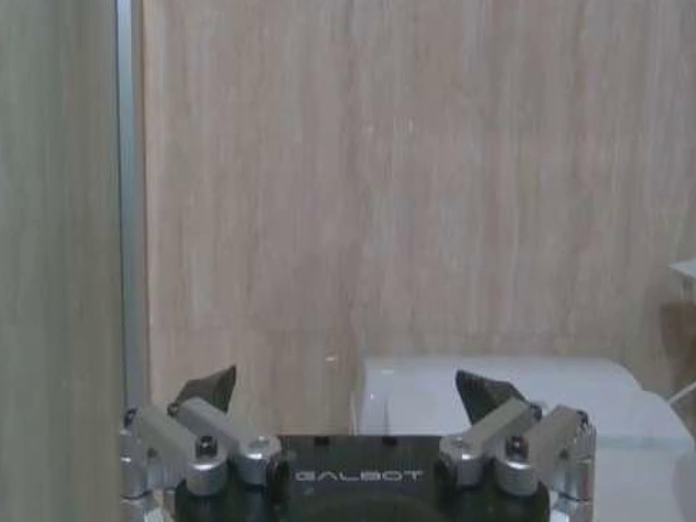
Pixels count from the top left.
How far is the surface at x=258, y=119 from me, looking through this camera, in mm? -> 772 millimeters
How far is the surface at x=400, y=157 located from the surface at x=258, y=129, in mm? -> 245 millimeters
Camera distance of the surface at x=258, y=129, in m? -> 0.774 meters
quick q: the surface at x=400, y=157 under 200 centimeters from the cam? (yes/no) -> yes
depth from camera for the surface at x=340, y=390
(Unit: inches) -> 32.7 inches
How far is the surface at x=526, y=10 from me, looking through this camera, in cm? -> 77.2 centimeters
